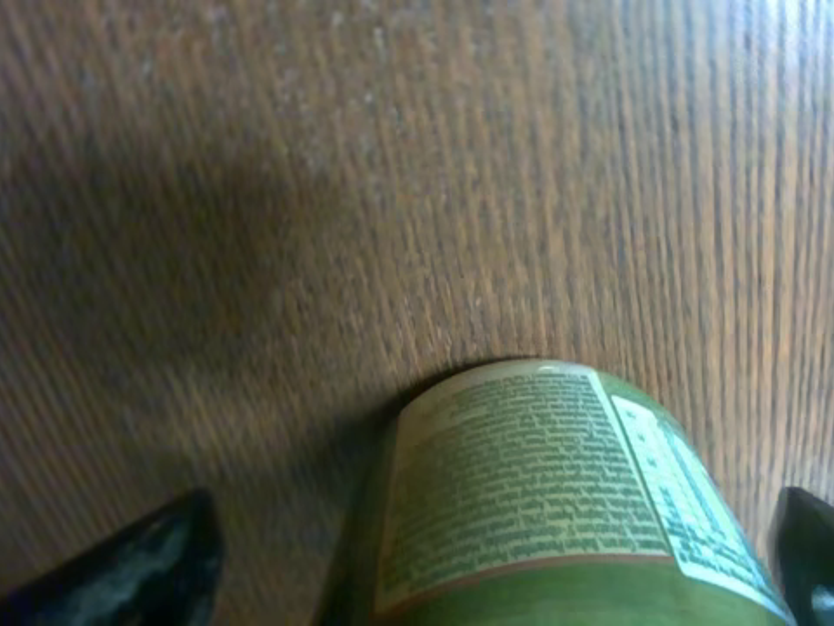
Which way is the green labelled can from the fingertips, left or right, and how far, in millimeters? right: 5
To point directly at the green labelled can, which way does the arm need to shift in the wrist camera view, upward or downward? up
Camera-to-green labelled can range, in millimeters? 62
